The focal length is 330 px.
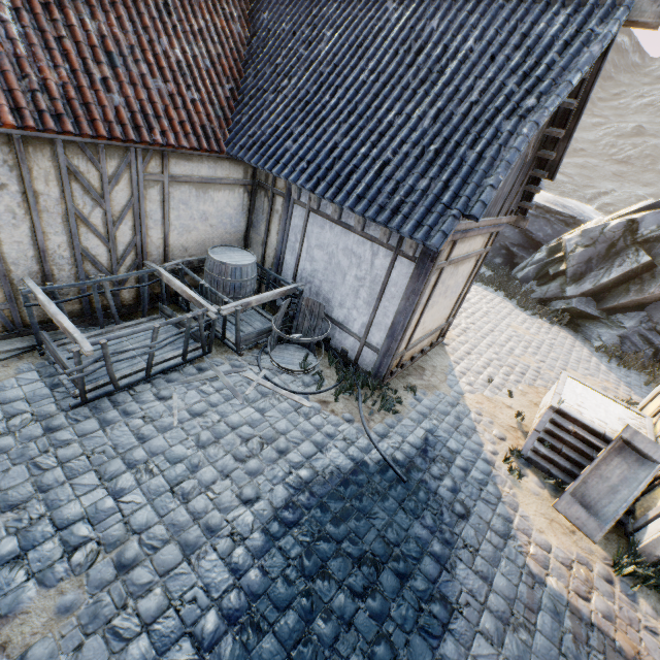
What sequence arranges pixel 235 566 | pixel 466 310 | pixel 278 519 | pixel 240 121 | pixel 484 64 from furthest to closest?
pixel 466 310, pixel 240 121, pixel 484 64, pixel 278 519, pixel 235 566

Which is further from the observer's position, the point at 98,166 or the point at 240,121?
the point at 240,121

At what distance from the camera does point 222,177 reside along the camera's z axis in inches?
243

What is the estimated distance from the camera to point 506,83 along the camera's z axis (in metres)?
4.28

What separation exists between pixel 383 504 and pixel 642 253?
1187cm

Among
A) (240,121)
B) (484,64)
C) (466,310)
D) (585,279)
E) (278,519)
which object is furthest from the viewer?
(585,279)

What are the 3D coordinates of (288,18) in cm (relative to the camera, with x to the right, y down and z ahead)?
(-81, -609, 644)

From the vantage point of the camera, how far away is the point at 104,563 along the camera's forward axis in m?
3.10

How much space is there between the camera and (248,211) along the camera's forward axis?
23.0 ft

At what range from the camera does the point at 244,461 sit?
4.30 m

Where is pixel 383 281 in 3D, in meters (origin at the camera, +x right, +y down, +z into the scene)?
(0.89, -0.82, 5.50)

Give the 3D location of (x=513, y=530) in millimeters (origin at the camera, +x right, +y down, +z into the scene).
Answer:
(2455, 2690, 4426)

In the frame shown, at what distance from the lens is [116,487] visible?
3666 mm

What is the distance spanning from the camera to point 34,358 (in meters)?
4.82

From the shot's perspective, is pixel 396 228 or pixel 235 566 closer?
pixel 235 566

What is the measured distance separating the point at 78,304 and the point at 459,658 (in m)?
6.86

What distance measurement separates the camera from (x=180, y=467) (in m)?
4.02

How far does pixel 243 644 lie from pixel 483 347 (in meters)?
7.76

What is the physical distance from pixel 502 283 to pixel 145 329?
12.9 meters

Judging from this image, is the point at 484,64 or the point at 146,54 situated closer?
the point at 484,64

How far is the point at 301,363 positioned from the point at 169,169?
3895 millimetres

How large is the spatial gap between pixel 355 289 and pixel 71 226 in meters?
4.44

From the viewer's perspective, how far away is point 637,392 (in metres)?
8.62
